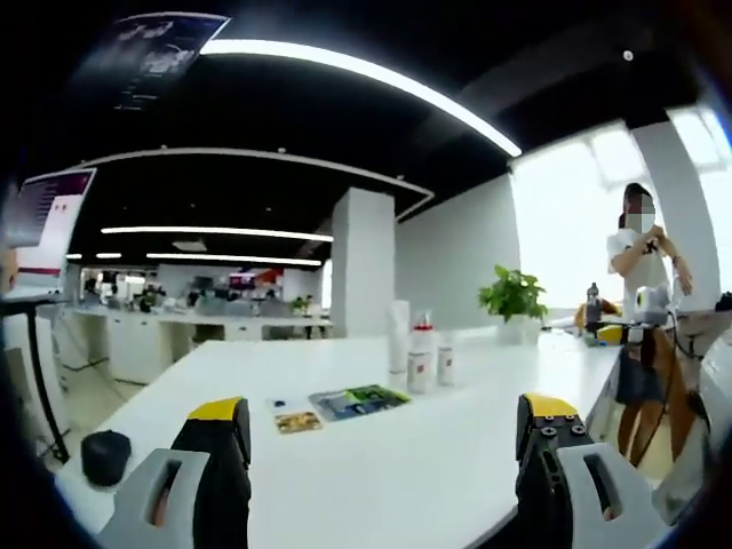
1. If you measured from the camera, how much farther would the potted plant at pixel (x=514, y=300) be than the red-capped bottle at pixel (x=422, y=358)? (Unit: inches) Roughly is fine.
22 inches
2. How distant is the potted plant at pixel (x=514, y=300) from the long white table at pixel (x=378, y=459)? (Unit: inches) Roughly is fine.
40 inches
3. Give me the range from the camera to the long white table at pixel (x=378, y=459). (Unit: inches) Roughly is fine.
9 inches
